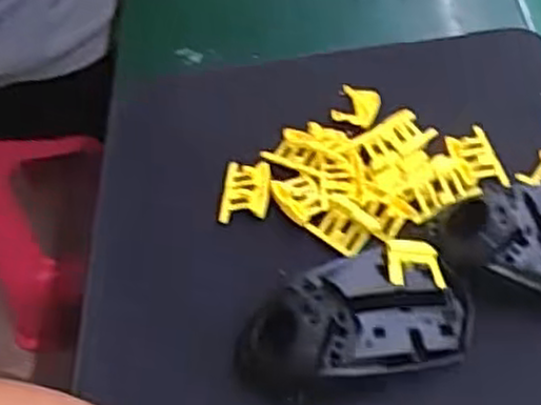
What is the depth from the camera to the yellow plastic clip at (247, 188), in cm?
46.3
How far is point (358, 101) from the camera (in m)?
0.497
